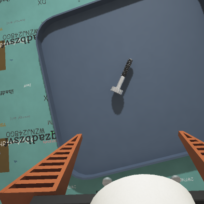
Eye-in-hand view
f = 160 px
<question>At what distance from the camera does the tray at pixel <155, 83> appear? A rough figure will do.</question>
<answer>23 cm</answer>
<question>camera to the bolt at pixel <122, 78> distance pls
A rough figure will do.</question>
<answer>23 cm</answer>
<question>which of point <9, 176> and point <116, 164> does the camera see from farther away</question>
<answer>point <9, 176></answer>
